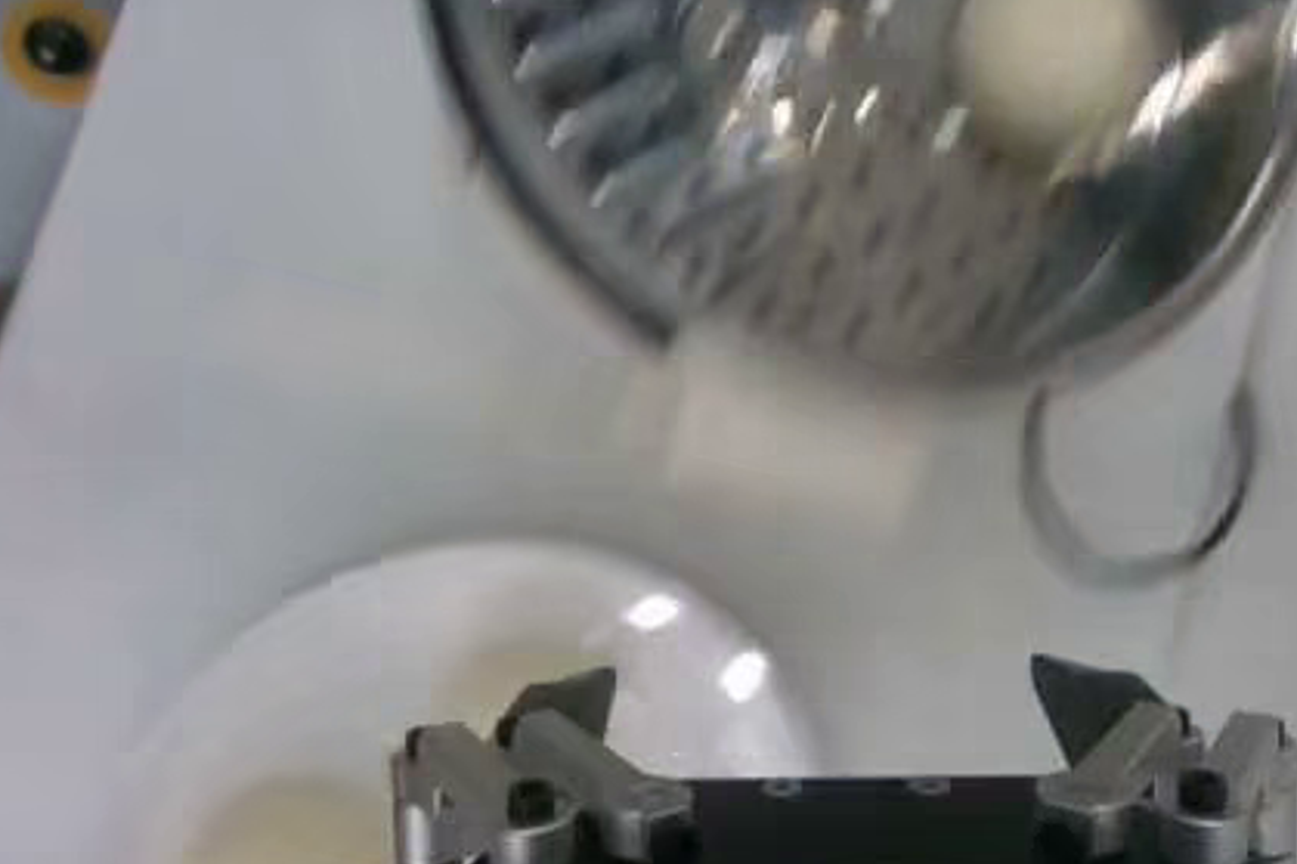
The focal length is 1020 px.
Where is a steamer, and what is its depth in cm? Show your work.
Pixel: (809, 174)
Edge pixels: (530, 219), (1267, 219)
Size in pixels = 1267 − 530 = 737 px
True size ≈ 23.8 cm
Distance from the camera = focal length × true size ÷ size in pixels = 1020 × 23.8 ÷ 737 = 32.9 cm
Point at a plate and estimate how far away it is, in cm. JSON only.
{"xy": [317, 701], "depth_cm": 43.0}
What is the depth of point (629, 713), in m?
0.479
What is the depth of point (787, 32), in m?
0.353
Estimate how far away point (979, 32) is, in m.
0.360
